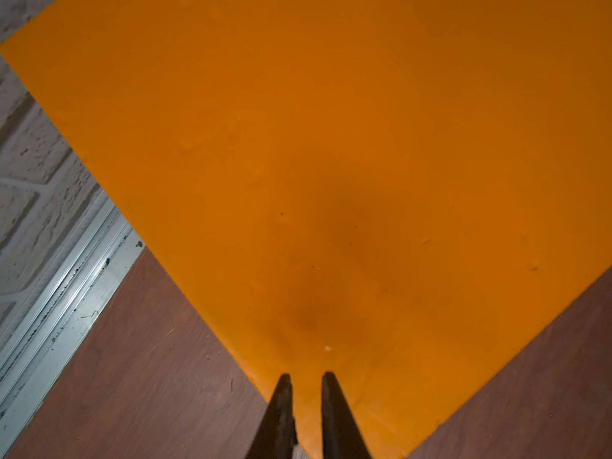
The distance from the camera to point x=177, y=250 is 12 cm.
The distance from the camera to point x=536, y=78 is 12 cm.
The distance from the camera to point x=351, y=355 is 12 cm.
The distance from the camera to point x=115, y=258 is 26 cm.
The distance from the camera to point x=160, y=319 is 24 cm.
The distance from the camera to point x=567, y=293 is 11 cm.
